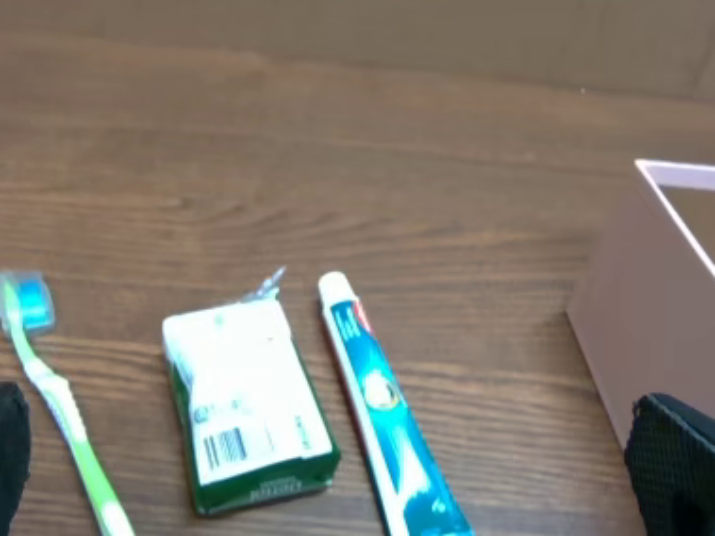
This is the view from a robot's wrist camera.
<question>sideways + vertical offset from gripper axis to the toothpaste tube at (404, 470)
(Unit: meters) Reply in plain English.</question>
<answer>You'd move 0.029m to the right and 0.135m down.</answer>
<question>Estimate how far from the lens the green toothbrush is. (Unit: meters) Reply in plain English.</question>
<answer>It's about 0.303m away.</answer>
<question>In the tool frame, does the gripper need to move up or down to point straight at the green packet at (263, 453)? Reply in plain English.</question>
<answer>The gripper should go down.</answer>
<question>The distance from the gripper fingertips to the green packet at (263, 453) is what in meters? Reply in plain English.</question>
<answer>The fingertips are 0.150m from the green packet.</answer>
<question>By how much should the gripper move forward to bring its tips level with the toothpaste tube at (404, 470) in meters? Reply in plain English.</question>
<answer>That'd be 0.102m.</answer>
